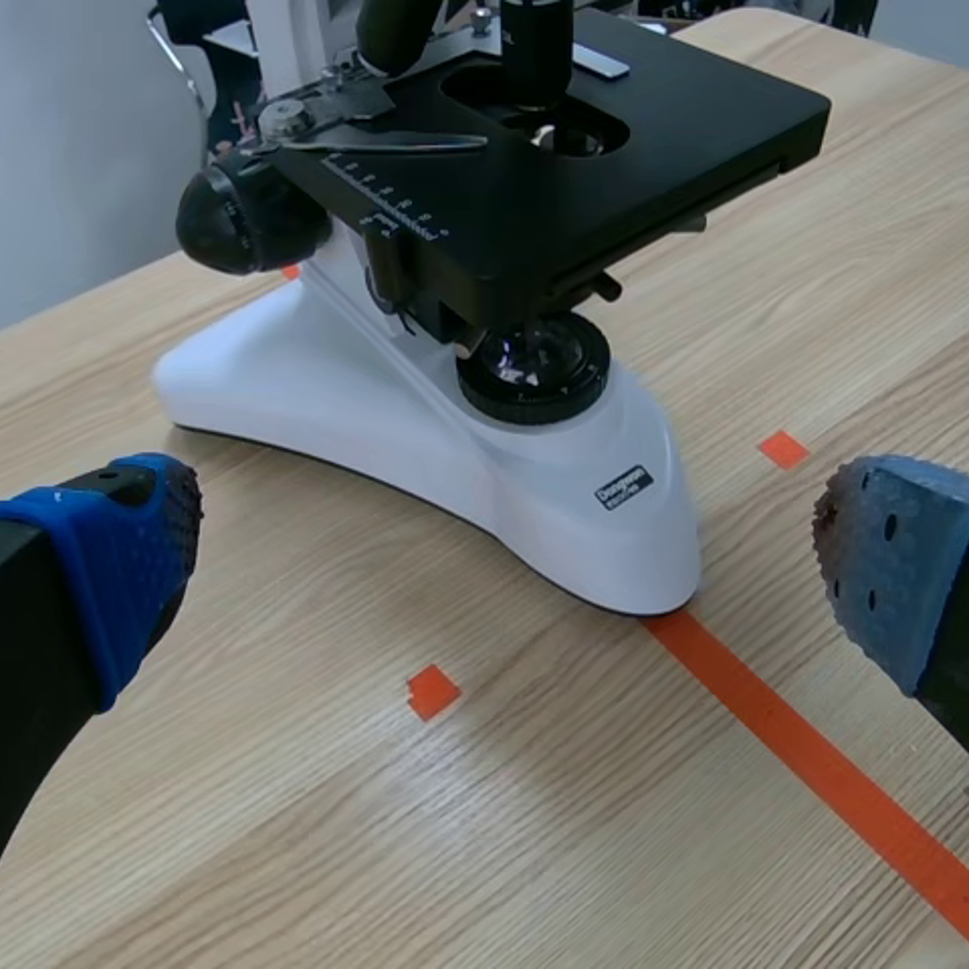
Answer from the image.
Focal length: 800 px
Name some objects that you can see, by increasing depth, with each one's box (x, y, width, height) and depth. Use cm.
1. white and black microscope: [153, 0, 677, 616], 22.5 cm
2. orange tape: [408, 664, 52, 57], 33.3 cm
3. orange tape: [759, 432, 51, 38], 39.7 cm

